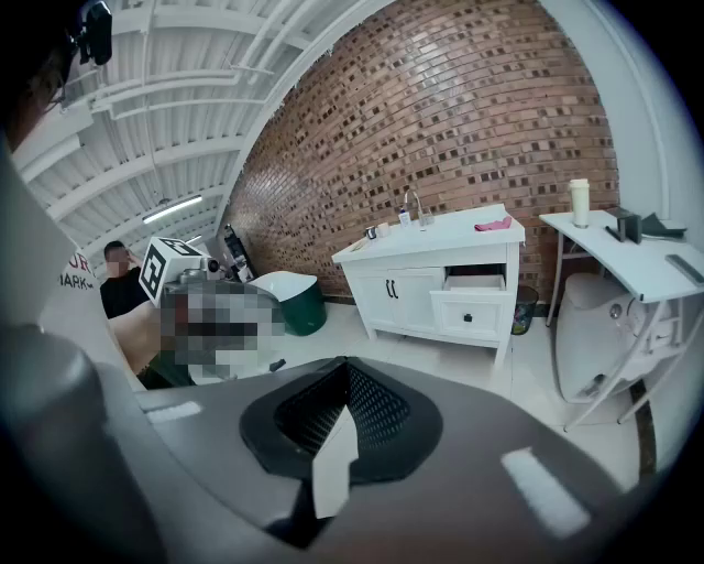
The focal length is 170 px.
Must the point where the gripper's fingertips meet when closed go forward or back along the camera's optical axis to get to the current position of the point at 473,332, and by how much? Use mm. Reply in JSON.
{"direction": "forward", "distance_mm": 519}

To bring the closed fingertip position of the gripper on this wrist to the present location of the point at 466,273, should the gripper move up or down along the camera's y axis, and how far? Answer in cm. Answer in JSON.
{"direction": "up", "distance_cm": 6.4}

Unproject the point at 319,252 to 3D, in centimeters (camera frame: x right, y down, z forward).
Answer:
(-43.7, -32.0, 226.7)

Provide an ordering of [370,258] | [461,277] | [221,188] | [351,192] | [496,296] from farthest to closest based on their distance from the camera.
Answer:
[221,188]
[351,192]
[370,258]
[461,277]
[496,296]

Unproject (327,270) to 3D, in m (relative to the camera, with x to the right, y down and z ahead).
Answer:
(-0.337, -0.077, 2.325)

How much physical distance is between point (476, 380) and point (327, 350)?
3.858 feet

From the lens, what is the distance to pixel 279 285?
2.109 metres

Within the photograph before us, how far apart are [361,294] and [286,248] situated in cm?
199.1

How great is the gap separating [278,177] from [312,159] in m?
0.786

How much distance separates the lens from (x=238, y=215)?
3501 millimetres

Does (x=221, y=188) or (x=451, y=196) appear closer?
(x=451, y=196)

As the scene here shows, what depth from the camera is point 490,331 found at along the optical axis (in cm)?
56.8

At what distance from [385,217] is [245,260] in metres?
3.463

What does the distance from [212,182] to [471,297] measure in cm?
474.6

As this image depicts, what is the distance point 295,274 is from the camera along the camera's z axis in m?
2.178

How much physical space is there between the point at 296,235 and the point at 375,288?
1.778m

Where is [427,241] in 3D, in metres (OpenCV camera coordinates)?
(0.367, -0.164, 0.754)

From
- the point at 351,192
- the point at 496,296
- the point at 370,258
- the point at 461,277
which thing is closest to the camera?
the point at 496,296

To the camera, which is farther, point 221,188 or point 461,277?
point 221,188

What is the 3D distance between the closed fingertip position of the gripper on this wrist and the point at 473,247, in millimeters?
805

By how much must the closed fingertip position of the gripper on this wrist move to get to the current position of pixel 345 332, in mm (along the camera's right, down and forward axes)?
(-46, 517, 1529)

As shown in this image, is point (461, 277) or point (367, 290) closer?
point (461, 277)

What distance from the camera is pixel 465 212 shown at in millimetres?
1109

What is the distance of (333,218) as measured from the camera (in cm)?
189.0

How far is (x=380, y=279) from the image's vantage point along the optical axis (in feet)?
3.509

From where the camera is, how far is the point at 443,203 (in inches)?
46.85

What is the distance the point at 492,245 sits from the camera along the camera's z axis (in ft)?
1.948
